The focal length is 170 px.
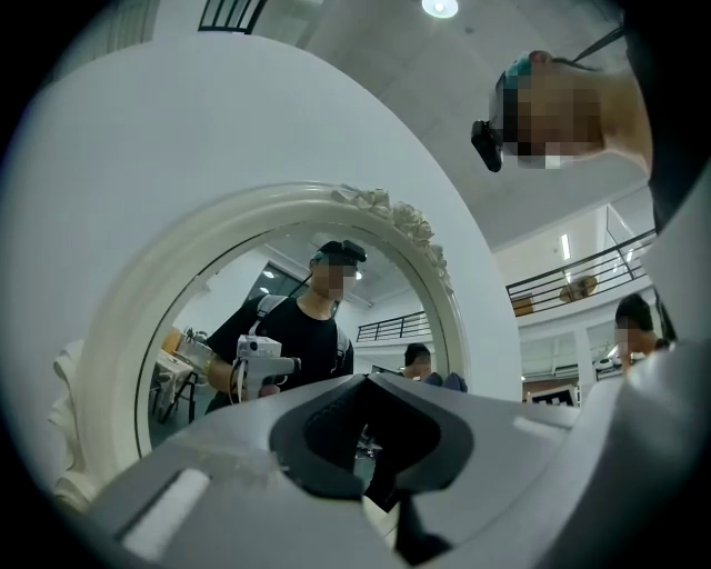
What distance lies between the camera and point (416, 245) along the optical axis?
306 mm

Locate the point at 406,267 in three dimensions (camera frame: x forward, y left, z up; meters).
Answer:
(0.345, -0.096, 0.044)

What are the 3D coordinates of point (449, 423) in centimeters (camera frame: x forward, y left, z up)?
(4.8, -3.3, -5.1)

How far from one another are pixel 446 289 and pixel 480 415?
12.10 inches

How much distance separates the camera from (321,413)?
0.063 m

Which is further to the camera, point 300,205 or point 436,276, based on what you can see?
point 436,276

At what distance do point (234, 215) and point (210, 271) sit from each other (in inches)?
2.56

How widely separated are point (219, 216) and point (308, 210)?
0.103 m

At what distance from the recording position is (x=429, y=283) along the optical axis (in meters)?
0.336

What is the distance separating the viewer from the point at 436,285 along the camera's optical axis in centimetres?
32.9

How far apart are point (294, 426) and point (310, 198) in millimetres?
225

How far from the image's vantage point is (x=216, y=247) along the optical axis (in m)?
0.131

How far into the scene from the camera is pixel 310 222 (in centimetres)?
21.5

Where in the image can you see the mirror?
[278, 332]

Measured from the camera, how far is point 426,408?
0.201 ft

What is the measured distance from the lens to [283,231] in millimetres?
198

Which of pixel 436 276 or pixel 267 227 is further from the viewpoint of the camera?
pixel 436 276
